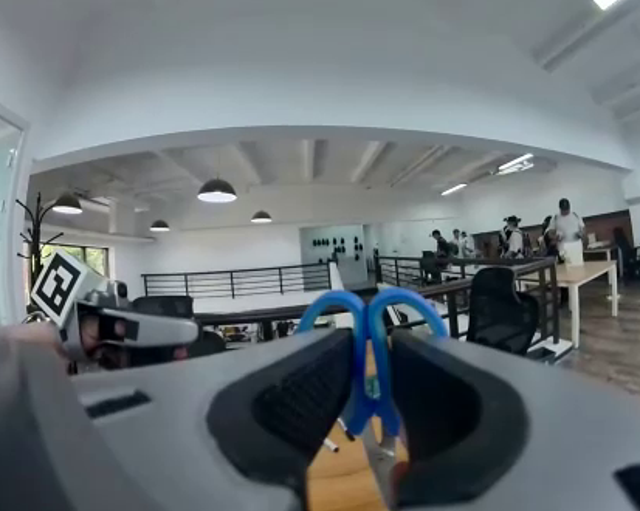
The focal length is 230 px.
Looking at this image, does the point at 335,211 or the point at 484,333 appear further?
the point at 335,211

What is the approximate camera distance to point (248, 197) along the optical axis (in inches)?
232.46

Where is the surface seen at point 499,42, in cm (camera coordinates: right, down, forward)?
(198.5, -246.6, 147.5)

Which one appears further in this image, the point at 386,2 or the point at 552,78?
the point at 552,78

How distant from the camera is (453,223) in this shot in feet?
19.386

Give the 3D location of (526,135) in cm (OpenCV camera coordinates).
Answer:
(198.9, -114.1, 150.8)

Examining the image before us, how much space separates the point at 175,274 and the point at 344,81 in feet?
20.623

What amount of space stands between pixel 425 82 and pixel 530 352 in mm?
2478

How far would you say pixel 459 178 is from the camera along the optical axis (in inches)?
212.37

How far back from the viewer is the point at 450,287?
1523 mm

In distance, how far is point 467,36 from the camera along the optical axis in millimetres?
1439

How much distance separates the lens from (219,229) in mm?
6040

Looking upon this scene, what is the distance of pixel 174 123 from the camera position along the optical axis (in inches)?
50.93

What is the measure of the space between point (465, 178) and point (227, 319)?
6.314 m

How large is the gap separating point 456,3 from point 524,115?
139.2 centimetres

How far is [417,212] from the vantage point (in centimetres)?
613.6
